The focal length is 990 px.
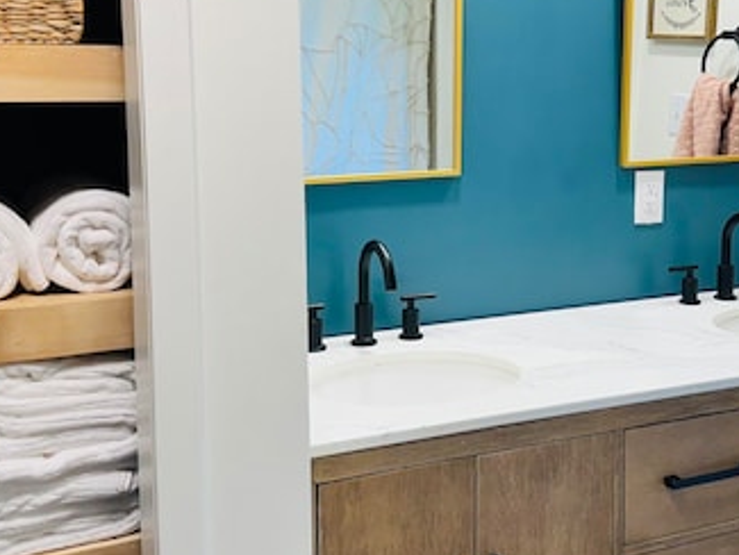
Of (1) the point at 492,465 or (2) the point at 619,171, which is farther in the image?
(2) the point at 619,171

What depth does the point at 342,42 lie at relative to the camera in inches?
77.3

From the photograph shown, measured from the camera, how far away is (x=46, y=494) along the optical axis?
1239 millimetres

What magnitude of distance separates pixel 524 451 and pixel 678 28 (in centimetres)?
117

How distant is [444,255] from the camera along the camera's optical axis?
214 centimetres

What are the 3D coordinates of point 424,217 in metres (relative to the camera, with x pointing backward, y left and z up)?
(-2.10, -0.12, 0.13)

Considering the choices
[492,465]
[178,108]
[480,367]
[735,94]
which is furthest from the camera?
[735,94]

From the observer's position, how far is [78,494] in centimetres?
125

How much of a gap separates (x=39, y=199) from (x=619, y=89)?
4.59 ft

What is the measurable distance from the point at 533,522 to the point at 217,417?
0.69 metres

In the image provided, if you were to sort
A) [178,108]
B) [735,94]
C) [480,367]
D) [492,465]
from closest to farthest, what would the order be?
[178,108] < [492,465] < [480,367] < [735,94]

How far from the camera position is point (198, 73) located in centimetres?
109

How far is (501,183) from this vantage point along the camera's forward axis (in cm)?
216

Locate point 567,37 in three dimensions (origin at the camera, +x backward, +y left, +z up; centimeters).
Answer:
(-216, -44, 54)

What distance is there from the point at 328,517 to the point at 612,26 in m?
1.30

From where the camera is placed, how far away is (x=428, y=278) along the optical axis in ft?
6.99

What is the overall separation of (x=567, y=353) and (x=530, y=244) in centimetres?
37

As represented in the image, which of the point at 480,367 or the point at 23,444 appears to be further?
the point at 480,367

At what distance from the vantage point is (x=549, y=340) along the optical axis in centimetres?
203

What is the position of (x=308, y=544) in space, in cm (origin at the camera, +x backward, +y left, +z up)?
(-126, 7, -32)

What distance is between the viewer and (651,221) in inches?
92.0

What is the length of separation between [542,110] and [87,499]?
133cm

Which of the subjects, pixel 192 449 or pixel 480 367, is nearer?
pixel 192 449
